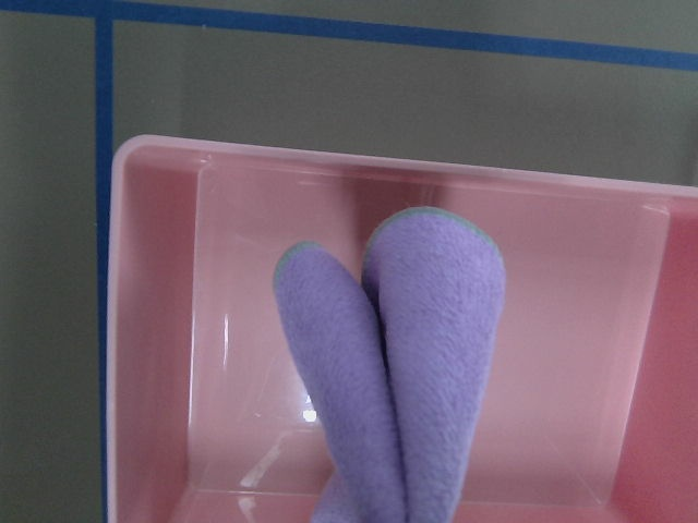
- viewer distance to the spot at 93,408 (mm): 335
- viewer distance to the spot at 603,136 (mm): 317
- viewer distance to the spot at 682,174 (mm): 325
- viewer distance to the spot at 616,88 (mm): 312
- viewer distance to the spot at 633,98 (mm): 313
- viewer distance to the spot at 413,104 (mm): 307
